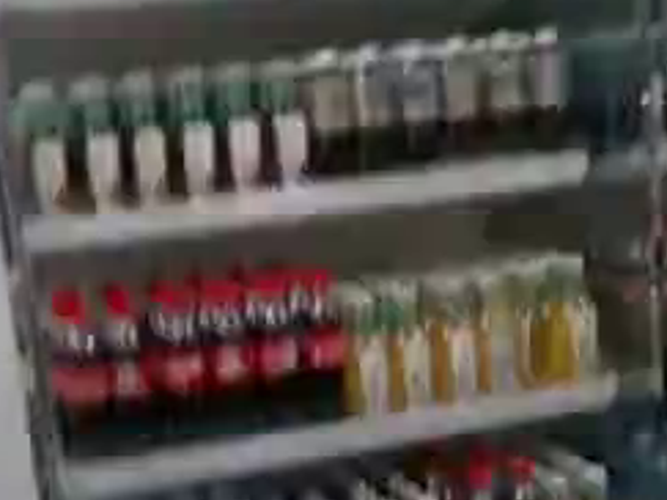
The distance from the camera to point <649, 125> is 1.4m.
In the comparison between point <539, 331> and point <410, 39>, the closer to the camera is point <539, 331>.
Of point <583, 130> and point <119, 325>, the one farther from the camera is point <583, 130>.
The range from the camera to point <484, 270> is 1.5m.
The camera depth at point <113, 157> is 1.3m.
